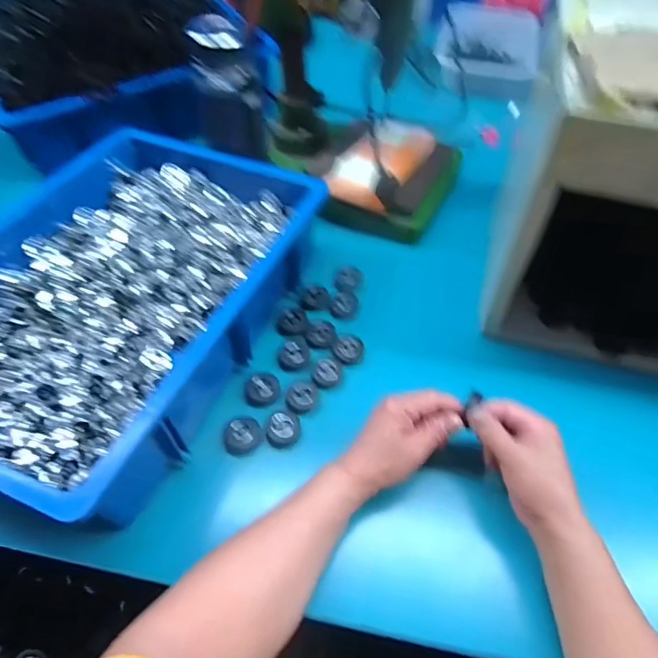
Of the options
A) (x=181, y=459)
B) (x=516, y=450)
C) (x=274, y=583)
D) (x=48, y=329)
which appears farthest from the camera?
(x=48, y=329)

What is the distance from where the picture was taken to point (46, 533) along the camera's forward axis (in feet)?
1.661

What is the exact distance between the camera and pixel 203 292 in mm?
540

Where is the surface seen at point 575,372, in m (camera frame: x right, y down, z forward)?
(0.307, 0.054, 0.548)

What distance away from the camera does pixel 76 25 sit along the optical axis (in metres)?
0.663

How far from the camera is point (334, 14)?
0.572 m

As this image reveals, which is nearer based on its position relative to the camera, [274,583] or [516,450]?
[274,583]

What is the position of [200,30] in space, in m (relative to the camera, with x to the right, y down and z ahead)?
(-0.148, -0.344, 0.546)

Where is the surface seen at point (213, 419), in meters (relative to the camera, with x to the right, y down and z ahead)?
(-0.122, 0.097, 0.481)

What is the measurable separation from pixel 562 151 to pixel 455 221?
12.63 inches

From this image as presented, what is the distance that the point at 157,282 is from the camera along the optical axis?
554 mm

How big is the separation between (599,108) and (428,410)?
276 millimetres

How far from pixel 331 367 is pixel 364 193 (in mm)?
255

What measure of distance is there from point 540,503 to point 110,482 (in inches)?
13.38

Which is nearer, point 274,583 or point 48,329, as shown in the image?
point 274,583

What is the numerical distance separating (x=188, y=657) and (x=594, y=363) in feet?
1.687

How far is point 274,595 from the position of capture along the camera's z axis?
33.4cm

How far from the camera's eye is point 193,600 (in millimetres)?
326

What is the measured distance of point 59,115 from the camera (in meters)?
0.719

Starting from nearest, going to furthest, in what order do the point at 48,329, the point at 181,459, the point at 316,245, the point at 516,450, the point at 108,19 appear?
the point at 516,450 < the point at 181,459 < the point at 48,329 < the point at 316,245 < the point at 108,19

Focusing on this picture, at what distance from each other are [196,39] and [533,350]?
543 mm

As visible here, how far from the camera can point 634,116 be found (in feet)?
1.110

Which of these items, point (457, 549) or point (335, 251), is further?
point (335, 251)
